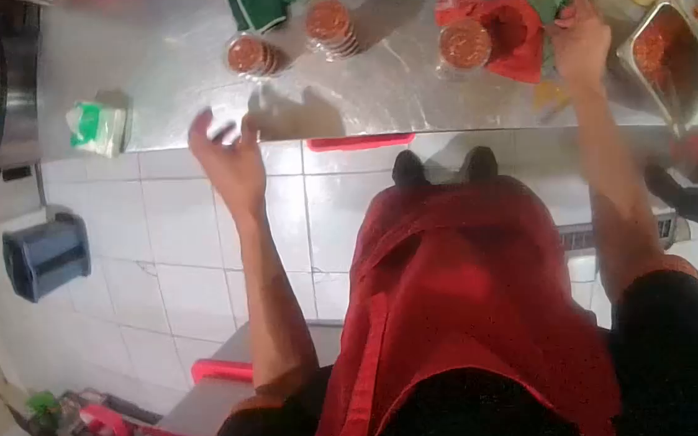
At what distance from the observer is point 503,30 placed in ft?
1.521

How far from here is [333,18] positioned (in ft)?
1.271

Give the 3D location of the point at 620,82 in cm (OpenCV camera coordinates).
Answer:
(43.7, -20.3, 47.4)

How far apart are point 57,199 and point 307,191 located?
144.8 centimetres

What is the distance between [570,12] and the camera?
40.4 centimetres

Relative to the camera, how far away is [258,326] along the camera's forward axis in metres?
0.435

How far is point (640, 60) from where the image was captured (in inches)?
16.43

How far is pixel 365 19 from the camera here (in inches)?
20.19

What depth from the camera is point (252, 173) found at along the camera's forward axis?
0.447 m

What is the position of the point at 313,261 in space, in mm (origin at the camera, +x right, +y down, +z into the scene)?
(-145, 178, 1562)

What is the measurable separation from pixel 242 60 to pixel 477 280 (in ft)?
1.330

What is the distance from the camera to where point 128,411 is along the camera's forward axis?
76.94 inches

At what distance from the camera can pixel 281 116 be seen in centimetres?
56.3

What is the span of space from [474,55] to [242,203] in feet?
1.040

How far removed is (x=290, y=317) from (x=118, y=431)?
219.8cm

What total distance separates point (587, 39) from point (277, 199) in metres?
1.339

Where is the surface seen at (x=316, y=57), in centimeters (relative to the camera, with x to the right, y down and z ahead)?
(-5.2, -23.8, 53.7)
